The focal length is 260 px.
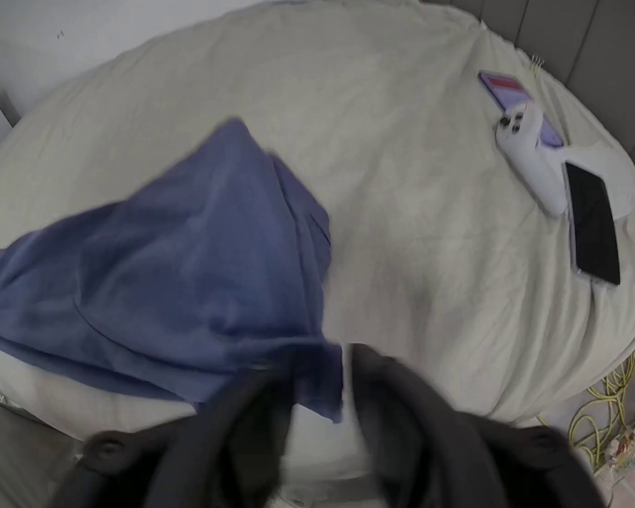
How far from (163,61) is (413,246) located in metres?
0.647

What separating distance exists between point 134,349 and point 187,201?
0.132 meters

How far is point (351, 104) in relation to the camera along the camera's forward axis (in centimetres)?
26.3

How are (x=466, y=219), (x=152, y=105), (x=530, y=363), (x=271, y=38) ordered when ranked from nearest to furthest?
(x=530, y=363), (x=466, y=219), (x=152, y=105), (x=271, y=38)

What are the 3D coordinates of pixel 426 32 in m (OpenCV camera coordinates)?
(0.211, -0.428, 0.353)

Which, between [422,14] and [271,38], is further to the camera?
[422,14]

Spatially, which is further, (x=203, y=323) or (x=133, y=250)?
(x=133, y=250)

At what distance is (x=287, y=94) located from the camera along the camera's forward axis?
0.281m

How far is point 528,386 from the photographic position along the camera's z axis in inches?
5.40

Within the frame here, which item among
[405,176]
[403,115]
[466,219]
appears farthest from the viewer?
[403,115]

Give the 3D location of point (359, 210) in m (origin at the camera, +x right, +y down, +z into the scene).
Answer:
(0.034, -0.035, 0.204)

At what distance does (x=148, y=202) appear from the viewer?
0.213 metres

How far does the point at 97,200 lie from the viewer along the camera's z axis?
24.1 centimetres

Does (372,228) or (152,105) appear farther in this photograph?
(152,105)

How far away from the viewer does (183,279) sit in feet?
0.580

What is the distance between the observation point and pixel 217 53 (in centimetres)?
37.9

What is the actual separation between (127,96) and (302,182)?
0.445 metres

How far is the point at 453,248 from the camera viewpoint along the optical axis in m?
0.184

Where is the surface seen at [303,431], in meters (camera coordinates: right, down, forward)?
(-0.010, 0.118, 0.147)

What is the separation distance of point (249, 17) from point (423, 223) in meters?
0.758

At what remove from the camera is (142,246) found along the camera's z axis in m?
0.197

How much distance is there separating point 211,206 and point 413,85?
0.924ft

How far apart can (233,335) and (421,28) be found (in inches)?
24.00
